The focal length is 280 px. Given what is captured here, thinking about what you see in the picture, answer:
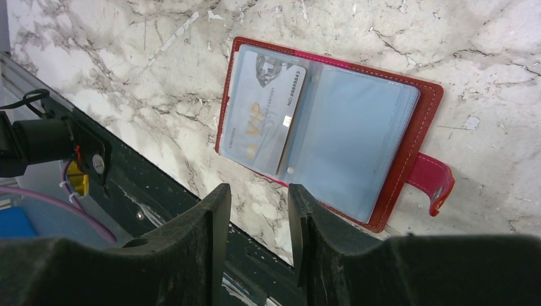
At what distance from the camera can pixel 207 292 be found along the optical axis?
91 mm

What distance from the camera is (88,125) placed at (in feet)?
1.306

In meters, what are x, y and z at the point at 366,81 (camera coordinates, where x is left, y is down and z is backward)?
(-0.058, -0.045, -0.170)

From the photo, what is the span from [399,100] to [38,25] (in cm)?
53.9

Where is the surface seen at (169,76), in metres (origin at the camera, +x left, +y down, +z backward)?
(0.106, -0.081, -0.283)

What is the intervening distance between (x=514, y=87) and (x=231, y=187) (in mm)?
216

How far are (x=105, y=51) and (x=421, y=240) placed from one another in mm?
403

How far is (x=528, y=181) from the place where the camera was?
0.477 ft

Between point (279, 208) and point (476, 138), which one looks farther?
point (279, 208)

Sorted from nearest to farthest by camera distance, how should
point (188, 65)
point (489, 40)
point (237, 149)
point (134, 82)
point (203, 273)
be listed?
1. point (203, 273)
2. point (489, 40)
3. point (237, 149)
4. point (188, 65)
5. point (134, 82)

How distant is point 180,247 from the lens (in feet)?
0.222

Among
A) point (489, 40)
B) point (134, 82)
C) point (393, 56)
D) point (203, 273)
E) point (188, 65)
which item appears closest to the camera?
point (203, 273)

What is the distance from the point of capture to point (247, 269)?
0.905 feet

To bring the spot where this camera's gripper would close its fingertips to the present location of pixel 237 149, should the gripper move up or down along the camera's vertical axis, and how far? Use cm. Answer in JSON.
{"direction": "up", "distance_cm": 2.3}

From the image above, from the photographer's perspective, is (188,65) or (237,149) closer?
(237,149)

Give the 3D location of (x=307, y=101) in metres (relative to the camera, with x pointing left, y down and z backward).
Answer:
(-0.024, -0.037, -0.194)

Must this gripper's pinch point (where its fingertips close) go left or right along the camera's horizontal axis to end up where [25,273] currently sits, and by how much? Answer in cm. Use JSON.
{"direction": "left", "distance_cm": 2.1}

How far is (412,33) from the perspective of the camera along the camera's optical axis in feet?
0.529

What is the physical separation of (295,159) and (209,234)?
125 millimetres

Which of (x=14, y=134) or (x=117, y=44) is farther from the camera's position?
(x=14, y=134)

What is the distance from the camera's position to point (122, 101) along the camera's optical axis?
33.8cm

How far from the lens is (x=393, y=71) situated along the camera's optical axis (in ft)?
0.559

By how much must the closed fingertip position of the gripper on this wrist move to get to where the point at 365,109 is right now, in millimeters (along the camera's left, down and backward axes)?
(-65, -47, -24)

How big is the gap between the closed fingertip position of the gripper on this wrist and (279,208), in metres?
0.095

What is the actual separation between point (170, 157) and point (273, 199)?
0.453 ft

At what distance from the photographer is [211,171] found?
27.6 cm

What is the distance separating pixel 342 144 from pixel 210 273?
4.88 inches
